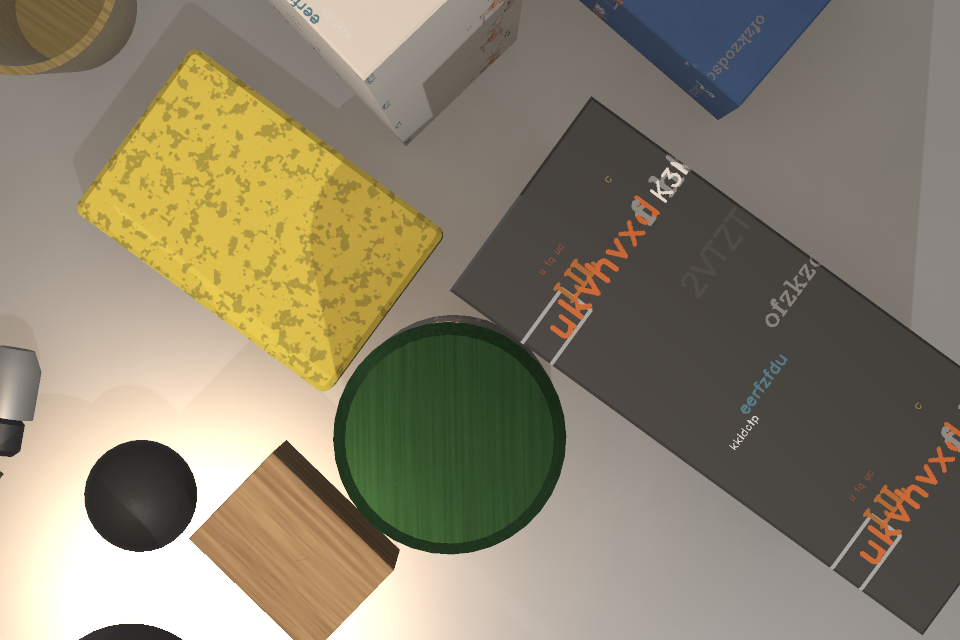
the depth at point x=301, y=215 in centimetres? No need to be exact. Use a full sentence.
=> Along the camera's viewing axis, point x=301, y=215 is 79 cm out.
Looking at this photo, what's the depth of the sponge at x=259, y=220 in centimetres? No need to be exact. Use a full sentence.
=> Seen from the camera, the sponge at x=259, y=220 lies at a depth of 79 cm.
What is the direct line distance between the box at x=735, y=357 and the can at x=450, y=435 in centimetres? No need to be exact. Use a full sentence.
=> A straight line from the box at x=735, y=357 to the can at x=450, y=435 would be 14 cm long.
